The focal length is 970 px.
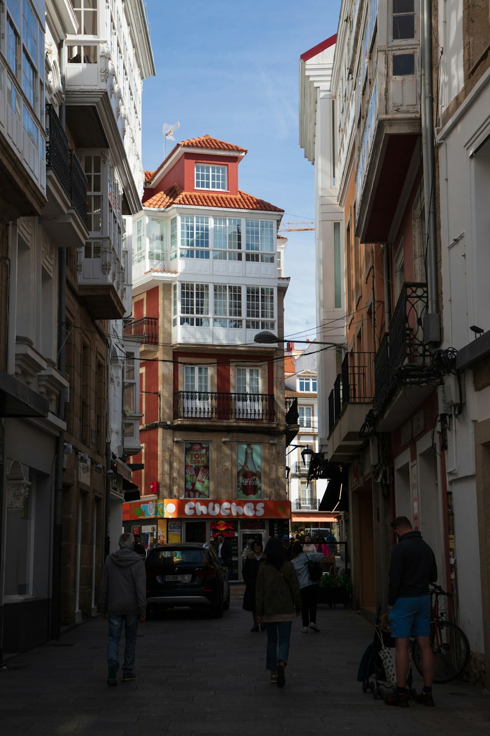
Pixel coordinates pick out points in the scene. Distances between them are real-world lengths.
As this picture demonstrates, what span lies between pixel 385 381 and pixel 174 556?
23.7ft

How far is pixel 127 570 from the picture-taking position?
11133 mm

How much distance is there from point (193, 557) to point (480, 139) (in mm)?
12519

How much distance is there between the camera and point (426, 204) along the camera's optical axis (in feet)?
41.2

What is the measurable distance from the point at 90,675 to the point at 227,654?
282 centimetres

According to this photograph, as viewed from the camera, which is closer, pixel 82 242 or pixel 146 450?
pixel 82 242

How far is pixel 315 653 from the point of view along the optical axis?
45.9 ft

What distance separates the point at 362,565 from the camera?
2436cm

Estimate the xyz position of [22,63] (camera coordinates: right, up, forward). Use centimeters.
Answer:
(-287, 393, 1248)

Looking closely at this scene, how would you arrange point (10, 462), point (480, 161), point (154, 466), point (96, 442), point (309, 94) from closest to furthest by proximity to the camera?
point (480, 161)
point (10, 462)
point (96, 442)
point (309, 94)
point (154, 466)

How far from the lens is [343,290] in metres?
29.7

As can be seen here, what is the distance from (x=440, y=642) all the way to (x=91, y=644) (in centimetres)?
635

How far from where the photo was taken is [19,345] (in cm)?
1411

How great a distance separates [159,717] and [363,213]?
10224 mm

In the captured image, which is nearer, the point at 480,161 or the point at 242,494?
the point at 480,161

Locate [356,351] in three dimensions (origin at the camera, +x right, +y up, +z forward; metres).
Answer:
(2.85, 0.42, 24.77)

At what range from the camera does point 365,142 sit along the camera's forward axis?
15.8 m

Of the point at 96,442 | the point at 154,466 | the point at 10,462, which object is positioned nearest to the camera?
the point at 10,462

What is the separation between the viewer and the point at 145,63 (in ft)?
94.2

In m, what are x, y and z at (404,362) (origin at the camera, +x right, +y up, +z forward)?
(2.16, 0.07, 13.16)

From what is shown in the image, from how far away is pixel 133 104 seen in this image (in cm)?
2598

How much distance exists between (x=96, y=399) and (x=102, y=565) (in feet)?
12.9

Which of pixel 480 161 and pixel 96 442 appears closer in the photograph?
pixel 480 161
